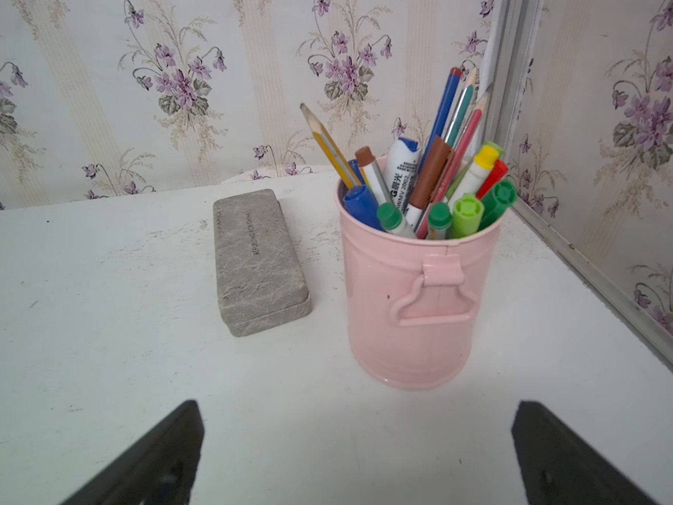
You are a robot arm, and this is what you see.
(1) To get the pink cup at (412, 283) sharp after focusing on the grey block at (262, 293), would the focus have to move farther out?
Solution: No
(2) If this image were projected onto a thin screen and watched from behind the screen, would the grey block at (262, 293) appear to the right or left of the pink cup at (412, 283)?
Solution: Right
(3) Wedging a spacer between the pink cup at (412, 283) and the grey block at (262, 293), should it be placed just left or right of the pink cup at (412, 283) in the image?
Solution: Left
